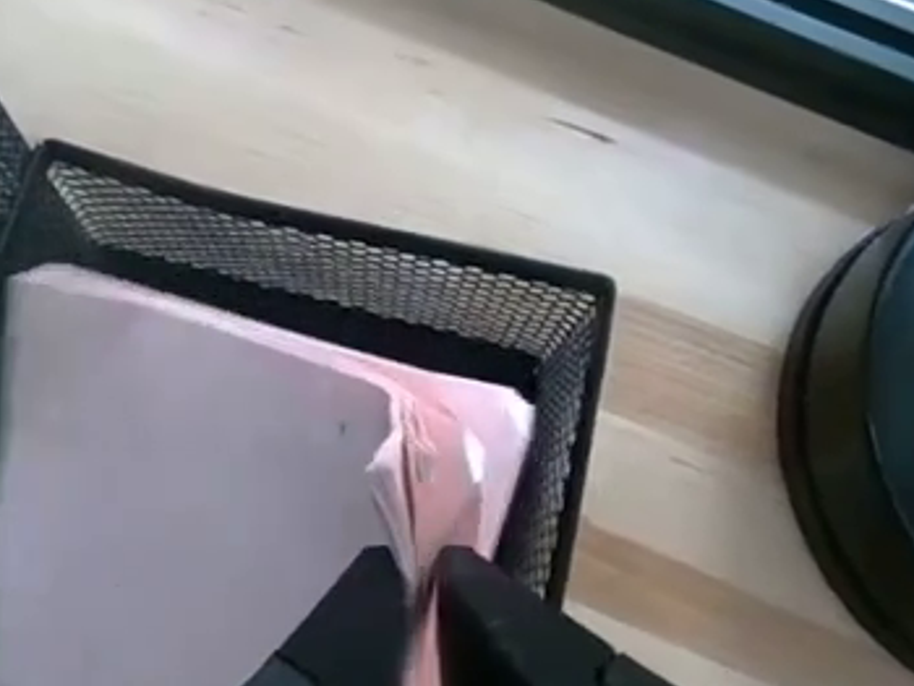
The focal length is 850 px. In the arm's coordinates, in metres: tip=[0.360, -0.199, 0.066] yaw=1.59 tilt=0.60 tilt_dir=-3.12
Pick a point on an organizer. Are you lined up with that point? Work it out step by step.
Organizer: pixel (479, 314)
Spot straight below the gripper: (397, 602)
Error right in the image ≈ 0.015 m
Error up in the image ≈ 0.055 m
Image right, in the arm's axes = (cos(yaw), sin(yaw)) = (cos(1.59), sin(1.59)) = (-0.019, 1.000)
Image up, in the arm's axes = (-sin(yaw), cos(yaw)) = (-1.000, -0.019)
Move = error right * image right + error up * image up = 0.015 * (-0.019, 1.000) + 0.055 * (-1.000, -0.019) = (-0.055, 0.014) m
Target = tip + move = (0.360, -0.199) + (-0.055, 0.014) = (0.305, -0.185) m
Length of the move = sqrt((-0.055)^2 + 0.014^2) = 0.057 m
Lined up (within 0.02 m)? 0.057 >= 0.02, so no
